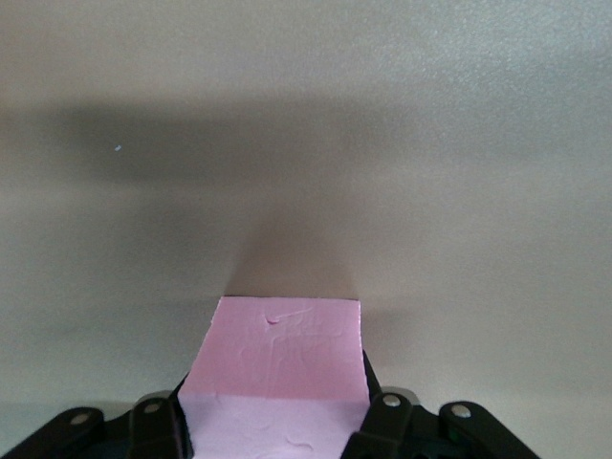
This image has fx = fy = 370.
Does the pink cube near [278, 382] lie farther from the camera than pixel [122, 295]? No.
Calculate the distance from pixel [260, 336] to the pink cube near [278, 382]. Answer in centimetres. 2.5 centimetres.
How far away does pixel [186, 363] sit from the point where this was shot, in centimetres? 18.7 centimetres.
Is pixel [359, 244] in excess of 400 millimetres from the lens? No.
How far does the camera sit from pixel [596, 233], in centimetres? 14.3 centimetres.
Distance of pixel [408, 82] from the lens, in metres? 0.130 metres.
